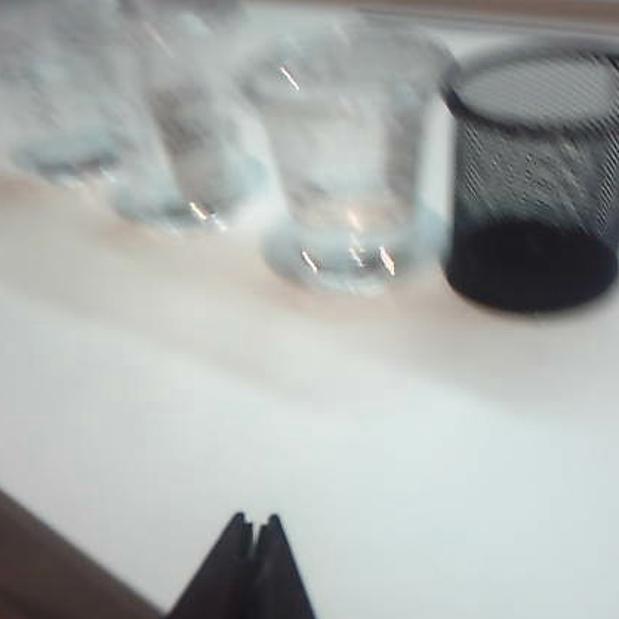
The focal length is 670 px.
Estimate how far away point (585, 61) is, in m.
0.304
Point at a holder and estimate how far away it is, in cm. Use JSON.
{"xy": [553, 176], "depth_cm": 26.8}
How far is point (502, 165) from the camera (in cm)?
27.1
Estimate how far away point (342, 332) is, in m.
0.309
